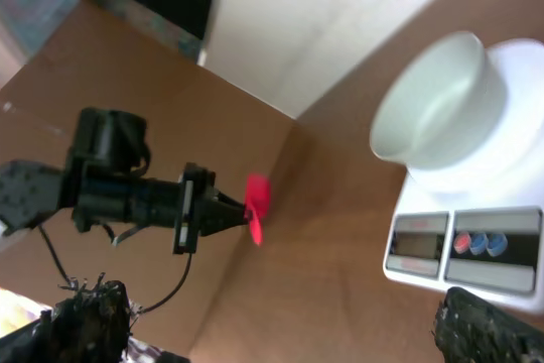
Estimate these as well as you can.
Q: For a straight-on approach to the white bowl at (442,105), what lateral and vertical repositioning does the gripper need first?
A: right: 15.1 cm; up: 0.5 cm
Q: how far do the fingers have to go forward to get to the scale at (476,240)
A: 13.1 cm
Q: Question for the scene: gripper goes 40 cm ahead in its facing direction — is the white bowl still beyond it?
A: no
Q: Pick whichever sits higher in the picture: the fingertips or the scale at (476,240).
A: the scale at (476,240)
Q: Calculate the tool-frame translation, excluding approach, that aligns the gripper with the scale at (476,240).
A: right: 13.9 cm; down: 7.0 cm
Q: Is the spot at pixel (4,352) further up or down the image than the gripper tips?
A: down
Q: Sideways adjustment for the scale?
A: right: 13.9 cm
